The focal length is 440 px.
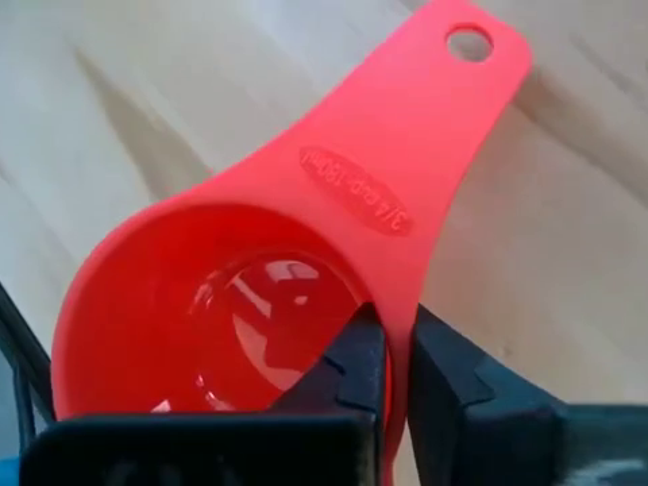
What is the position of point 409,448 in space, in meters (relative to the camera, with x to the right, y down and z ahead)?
(0.028, 0.066, 0.138)

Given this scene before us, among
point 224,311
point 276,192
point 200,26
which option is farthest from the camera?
point 200,26

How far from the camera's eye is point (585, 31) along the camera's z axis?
105mm

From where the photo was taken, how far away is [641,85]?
0.330 ft

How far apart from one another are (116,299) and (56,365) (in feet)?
0.061

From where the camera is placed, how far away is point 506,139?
0.380ft

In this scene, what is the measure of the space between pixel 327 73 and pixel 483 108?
0.212 feet

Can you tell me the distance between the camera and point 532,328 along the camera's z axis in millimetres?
117

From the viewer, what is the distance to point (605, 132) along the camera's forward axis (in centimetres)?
10.5

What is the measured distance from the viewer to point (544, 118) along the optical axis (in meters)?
0.111

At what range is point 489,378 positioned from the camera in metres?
0.066

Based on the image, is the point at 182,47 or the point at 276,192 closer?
the point at 276,192

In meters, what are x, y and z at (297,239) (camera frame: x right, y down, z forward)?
(-0.007, -0.001, 0.119)

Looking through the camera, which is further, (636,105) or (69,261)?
(69,261)

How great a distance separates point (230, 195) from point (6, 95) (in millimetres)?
191

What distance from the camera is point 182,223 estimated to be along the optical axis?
0.103 m

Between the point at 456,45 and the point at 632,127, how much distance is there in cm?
4.8
